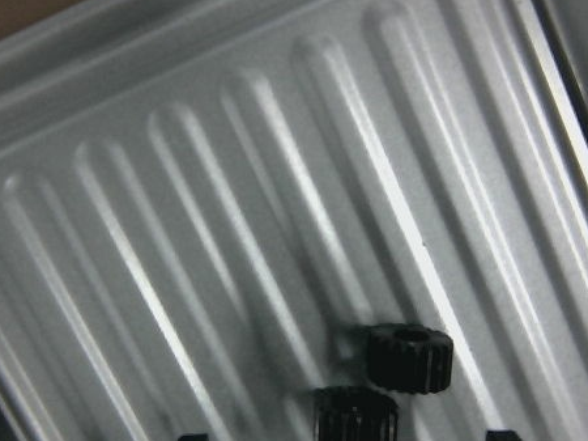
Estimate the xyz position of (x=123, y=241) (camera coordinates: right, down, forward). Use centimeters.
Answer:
(-4.5, 0.6, 16.1)

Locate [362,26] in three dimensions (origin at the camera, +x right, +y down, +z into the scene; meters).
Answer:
(0.018, -0.050, 0.159)

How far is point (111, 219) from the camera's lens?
0.526 feet

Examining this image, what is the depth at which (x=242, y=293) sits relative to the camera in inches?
6.45

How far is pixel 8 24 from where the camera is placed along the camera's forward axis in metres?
0.15

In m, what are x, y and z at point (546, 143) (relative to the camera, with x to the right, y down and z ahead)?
(0.068, -0.021, 0.164)

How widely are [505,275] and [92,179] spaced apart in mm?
114

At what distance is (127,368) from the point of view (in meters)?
0.16

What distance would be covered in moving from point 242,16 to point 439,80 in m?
0.05

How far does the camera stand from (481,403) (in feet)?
0.56

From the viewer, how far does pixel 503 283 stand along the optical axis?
6.58 inches

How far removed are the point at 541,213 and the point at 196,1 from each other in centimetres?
10.7

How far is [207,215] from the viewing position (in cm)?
16.1

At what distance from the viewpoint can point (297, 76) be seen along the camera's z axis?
0.521 ft

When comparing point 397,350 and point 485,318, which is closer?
point 397,350

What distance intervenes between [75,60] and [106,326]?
2.73 inches

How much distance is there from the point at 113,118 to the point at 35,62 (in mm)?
22

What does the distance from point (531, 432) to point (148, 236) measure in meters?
0.12

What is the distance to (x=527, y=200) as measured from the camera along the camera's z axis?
16.5 cm
